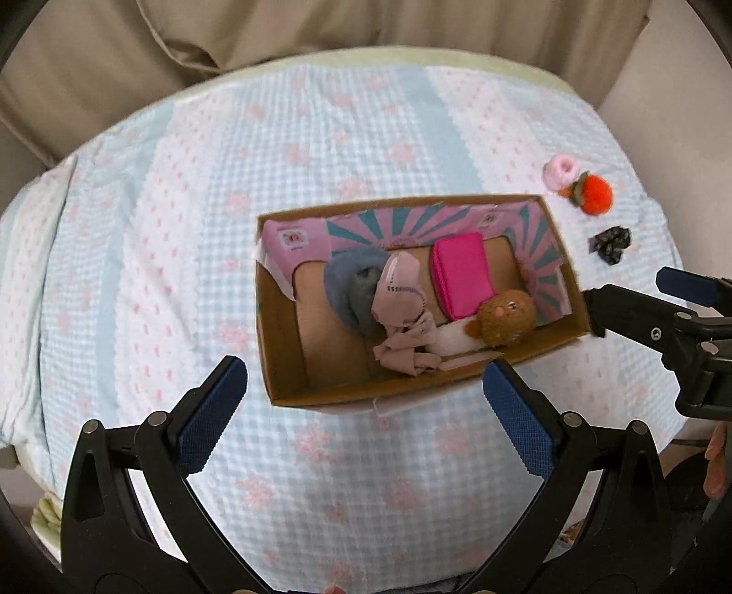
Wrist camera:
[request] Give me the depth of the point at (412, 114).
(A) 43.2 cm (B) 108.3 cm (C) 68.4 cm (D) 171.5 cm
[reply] (A)
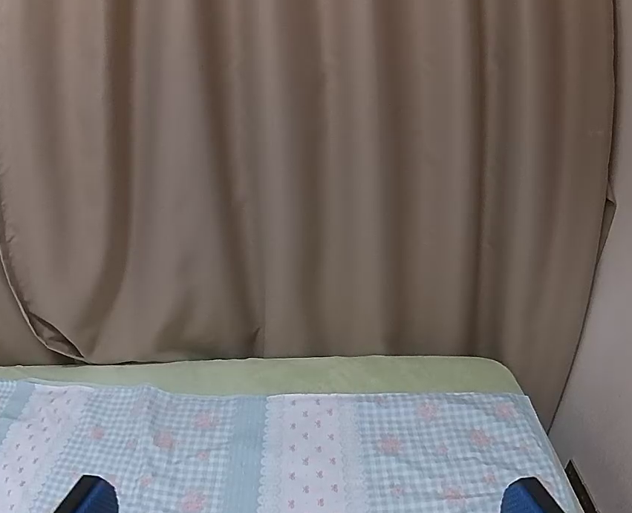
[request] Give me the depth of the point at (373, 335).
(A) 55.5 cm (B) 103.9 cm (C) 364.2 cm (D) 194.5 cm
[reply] (B)
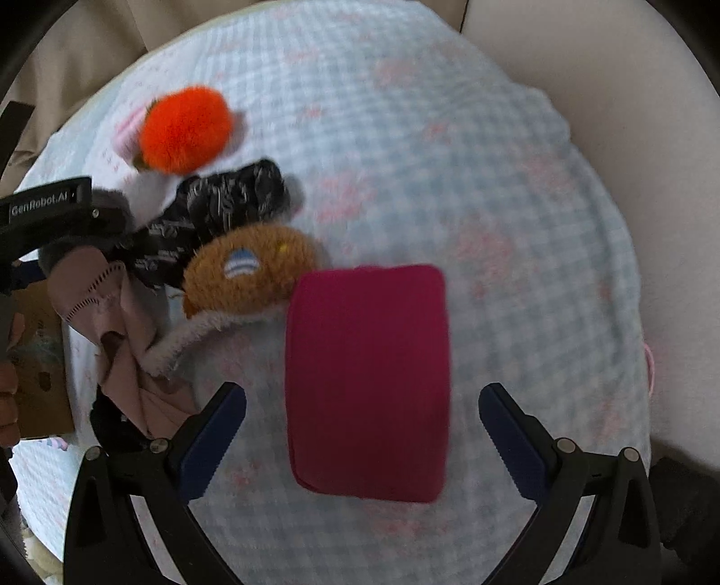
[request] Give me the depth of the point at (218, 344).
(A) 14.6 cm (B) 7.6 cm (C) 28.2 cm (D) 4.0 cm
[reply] (A)
